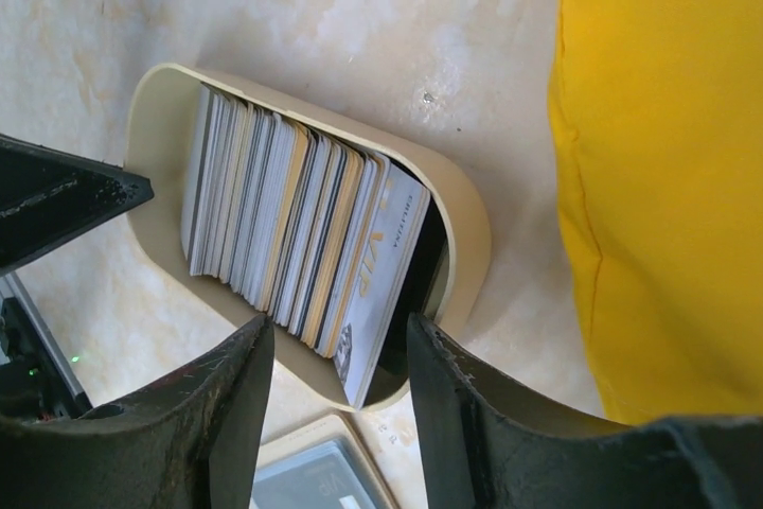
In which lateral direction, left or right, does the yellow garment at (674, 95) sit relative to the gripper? right
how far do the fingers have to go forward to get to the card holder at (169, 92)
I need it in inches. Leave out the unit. 4.9
